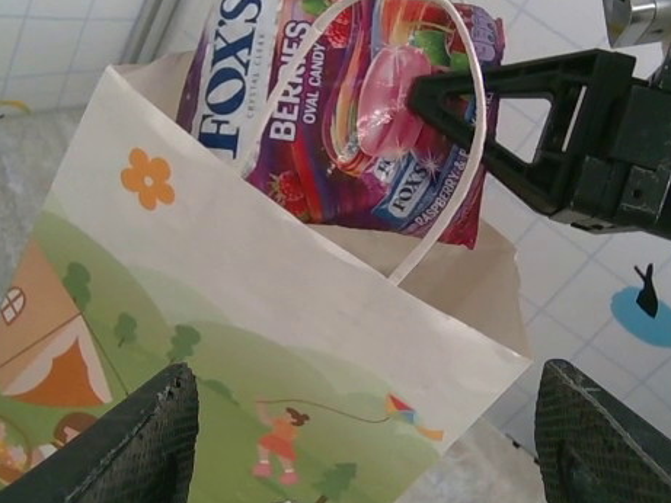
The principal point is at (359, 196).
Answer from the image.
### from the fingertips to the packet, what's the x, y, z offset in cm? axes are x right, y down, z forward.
(-0.7, -5.0, 15.4)

